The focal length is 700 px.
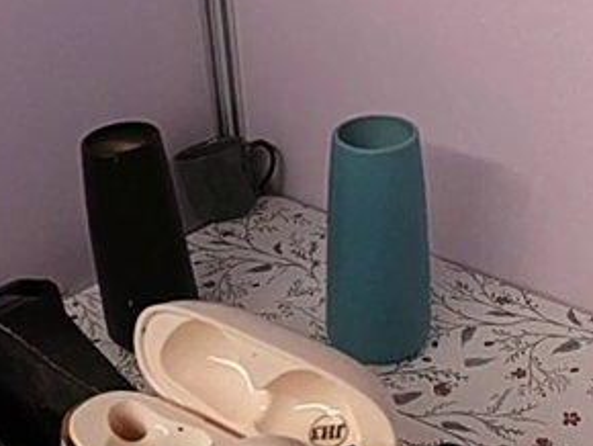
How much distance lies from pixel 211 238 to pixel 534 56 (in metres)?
0.440

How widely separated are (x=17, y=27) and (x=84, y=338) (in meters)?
0.616

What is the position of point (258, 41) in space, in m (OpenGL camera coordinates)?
(-0.046, 0.223, -0.841)

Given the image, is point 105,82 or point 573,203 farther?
point 105,82

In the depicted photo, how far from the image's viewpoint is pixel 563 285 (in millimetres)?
675

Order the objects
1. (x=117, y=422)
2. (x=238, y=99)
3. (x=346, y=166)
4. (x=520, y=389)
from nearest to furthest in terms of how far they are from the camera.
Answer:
1. (x=117, y=422)
2. (x=346, y=166)
3. (x=520, y=389)
4. (x=238, y=99)

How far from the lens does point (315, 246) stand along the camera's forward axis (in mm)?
816

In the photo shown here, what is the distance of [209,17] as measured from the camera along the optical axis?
2.791ft

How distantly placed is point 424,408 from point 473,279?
200 mm

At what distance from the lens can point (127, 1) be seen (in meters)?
0.766

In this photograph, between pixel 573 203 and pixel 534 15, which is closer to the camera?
pixel 534 15

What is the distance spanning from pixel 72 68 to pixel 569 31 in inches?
20.61

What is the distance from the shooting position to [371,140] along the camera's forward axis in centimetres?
58.2

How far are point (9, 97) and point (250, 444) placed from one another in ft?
2.269

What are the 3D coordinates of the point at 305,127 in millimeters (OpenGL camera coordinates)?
(11, 116, -847)

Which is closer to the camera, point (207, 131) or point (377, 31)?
point (377, 31)

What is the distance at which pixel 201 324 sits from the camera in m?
0.121

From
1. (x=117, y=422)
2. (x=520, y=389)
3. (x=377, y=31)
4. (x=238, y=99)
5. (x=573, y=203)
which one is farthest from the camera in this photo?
(x=238, y=99)

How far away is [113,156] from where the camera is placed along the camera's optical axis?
56.6cm

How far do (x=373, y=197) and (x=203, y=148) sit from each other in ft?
1.267

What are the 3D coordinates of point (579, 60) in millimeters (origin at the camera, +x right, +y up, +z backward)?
(250, 136, -567)

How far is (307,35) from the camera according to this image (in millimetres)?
778

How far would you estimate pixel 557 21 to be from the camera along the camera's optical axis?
22.22 inches
